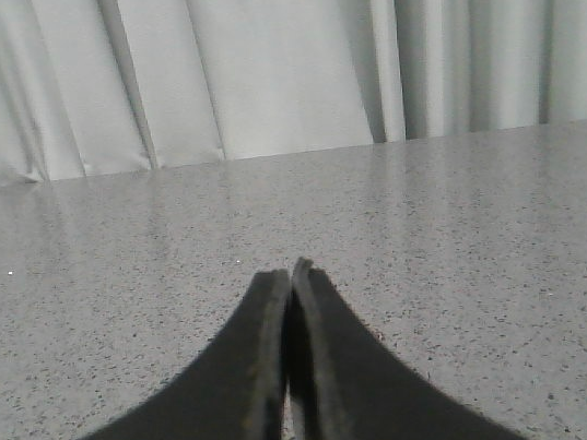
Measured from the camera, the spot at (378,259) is 38.1 centimeters away.
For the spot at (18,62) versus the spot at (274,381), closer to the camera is the spot at (274,381).
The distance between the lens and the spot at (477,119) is 72.7 centimeters.
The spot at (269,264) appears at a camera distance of 39.4 centimeters.
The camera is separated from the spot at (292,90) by 66.5 centimeters.
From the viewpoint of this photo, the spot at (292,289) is 11.4 centimeters away.
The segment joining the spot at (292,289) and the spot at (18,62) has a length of 66.1 centimeters.
